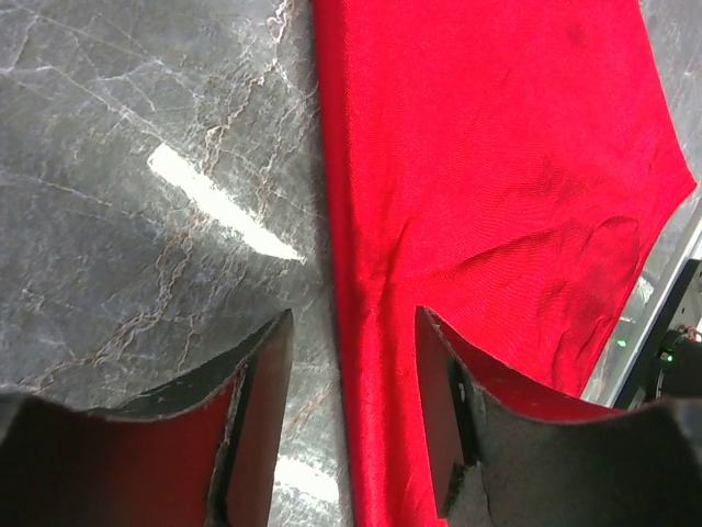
Depth of point [570, 121] from the viewer, in cm? No need to be exact. Leave out the unit.
23
So how far away from us is point [373, 272] in this picture, in cm? No need to be exact. Leave out the unit.
17
Which would the camera see as farther away: point [41, 31] or point [105, 401]?
point [105, 401]
Work out how far point [180, 416] is from the camera's viewpoint. (Unit: cm) No need to be exact. Leave out the unit.
6
Is point [555, 385] nearer the camera than point [127, 320], or is it the reverse?
point [127, 320]
Now find how far point [570, 121] is from point [555, 385]. (Unit: cm) No need to be exact. Leave out the unit.
16
